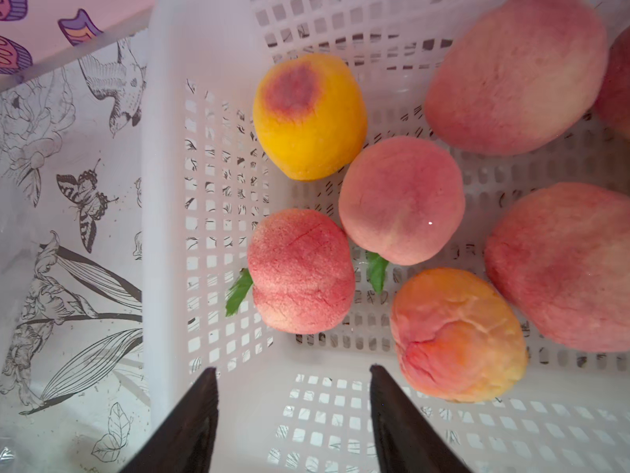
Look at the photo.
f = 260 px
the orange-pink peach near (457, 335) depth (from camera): 13 cm
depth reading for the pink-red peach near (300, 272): 15 cm
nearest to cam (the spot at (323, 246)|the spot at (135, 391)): The spot at (323, 246)
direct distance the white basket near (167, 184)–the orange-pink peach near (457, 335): 16 cm
